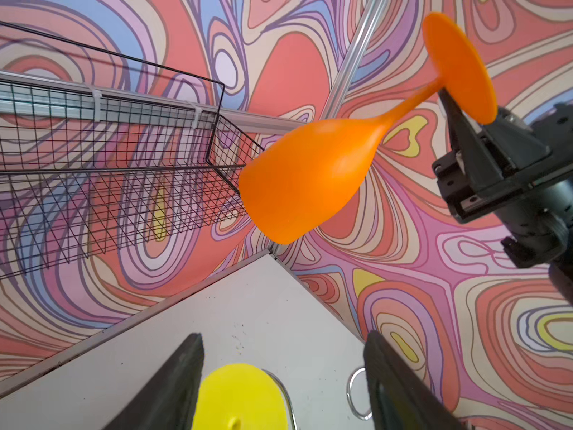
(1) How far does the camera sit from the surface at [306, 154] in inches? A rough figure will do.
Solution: 7 in.
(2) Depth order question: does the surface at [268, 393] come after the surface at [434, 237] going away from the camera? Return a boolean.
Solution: False
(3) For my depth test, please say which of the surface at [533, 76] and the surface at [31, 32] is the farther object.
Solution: The surface at [533, 76].
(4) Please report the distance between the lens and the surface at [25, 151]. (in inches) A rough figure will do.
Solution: 11 in.
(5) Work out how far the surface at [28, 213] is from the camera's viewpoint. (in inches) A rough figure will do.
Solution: 12 in.
